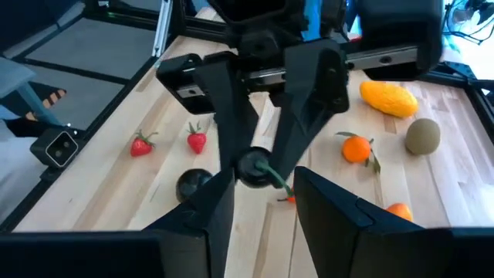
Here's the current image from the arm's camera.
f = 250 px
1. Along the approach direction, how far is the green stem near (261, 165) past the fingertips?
1.0 inches.
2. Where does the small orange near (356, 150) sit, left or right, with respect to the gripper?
Right.
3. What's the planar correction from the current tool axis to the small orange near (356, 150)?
Right by 6.8 inches, down by 4.4 inches.
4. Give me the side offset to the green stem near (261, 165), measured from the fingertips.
Left by 0.1 inches.
